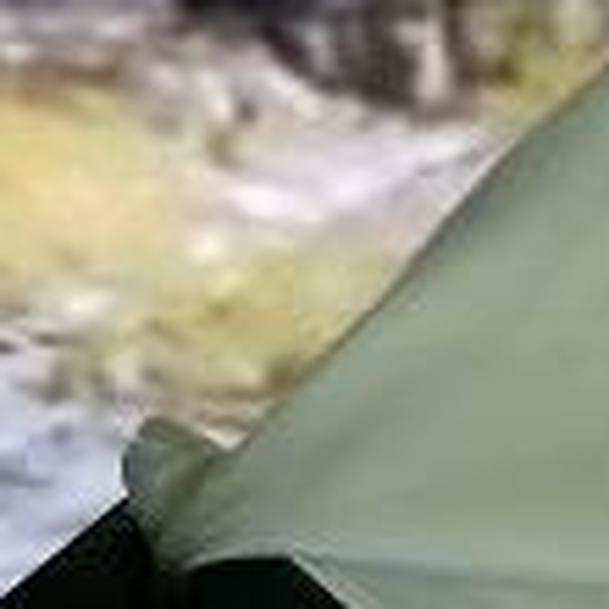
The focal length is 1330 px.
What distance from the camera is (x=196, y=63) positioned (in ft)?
0.773

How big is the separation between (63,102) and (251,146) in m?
0.035

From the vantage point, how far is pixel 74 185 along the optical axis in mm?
239

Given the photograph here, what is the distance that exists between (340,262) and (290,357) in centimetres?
2.1

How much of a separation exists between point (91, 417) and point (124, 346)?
1.6 cm

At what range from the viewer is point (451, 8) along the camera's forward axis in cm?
24.0

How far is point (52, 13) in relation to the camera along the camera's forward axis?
0.746 feet

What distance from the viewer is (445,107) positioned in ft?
0.811

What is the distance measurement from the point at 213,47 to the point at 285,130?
0.80 inches

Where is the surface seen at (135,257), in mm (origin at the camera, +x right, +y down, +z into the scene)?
(-31, -9, 247)

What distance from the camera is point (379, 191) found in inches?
9.87

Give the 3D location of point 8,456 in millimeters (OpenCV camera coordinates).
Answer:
(-58, 30, 257)

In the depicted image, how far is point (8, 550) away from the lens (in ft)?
0.867

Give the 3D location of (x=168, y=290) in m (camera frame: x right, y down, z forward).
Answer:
(-0.026, -0.003, 0.250)

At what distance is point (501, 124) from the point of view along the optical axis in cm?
25.0

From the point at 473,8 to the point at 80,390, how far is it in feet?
0.332

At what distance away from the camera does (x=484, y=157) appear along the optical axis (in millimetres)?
252
